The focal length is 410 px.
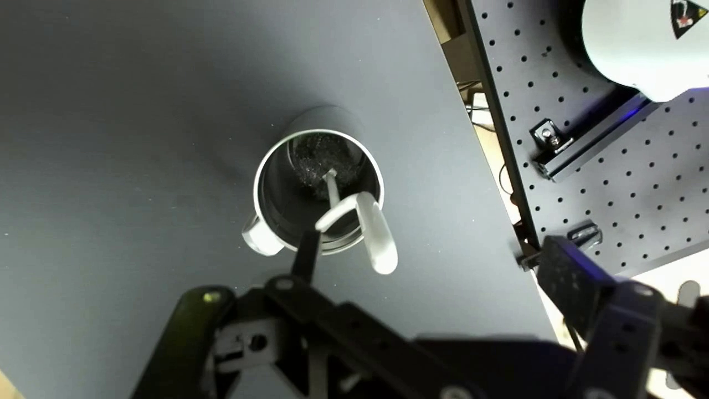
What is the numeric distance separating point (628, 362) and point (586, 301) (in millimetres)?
53

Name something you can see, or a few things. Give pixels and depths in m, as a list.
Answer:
- perforated board (637, 183): 0.516 m

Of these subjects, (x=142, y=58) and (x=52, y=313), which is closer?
(x=142, y=58)

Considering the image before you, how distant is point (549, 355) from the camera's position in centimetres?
9.2

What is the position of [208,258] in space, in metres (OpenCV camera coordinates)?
(-0.188, 0.072, 0.517)

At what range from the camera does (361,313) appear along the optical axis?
9.6 centimetres

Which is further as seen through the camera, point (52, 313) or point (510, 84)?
point (52, 313)

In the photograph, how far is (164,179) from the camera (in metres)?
0.487

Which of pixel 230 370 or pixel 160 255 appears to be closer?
pixel 230 370

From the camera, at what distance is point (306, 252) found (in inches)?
5.36

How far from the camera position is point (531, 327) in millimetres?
564

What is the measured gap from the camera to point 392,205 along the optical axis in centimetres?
50.8

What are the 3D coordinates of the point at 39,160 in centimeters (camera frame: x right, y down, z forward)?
(-37.0, -4.8, 47.5)

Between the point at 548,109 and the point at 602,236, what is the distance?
183mm

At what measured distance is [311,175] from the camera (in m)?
0.458

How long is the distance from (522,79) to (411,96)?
0.130 meters

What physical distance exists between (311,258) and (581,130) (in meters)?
0.457

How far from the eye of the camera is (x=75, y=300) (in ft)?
1.721
